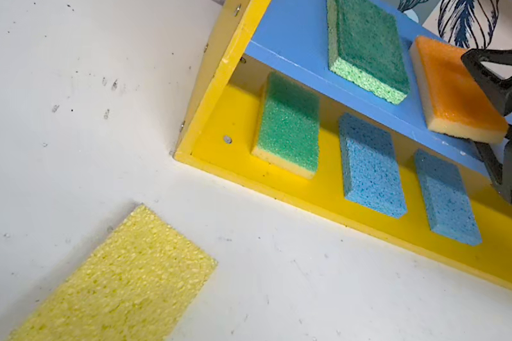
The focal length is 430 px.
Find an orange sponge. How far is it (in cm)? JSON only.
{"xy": [461, 113], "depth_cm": 38.3}
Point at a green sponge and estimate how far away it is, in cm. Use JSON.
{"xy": [367, 55], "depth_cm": 36.0}
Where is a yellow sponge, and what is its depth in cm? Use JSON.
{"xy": [93, 335], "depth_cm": 27.0}
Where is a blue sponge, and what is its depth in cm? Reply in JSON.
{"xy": [367, 151], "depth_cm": 52.1}
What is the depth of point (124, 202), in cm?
35.0
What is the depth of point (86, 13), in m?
0.449
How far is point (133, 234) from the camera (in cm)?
32.0
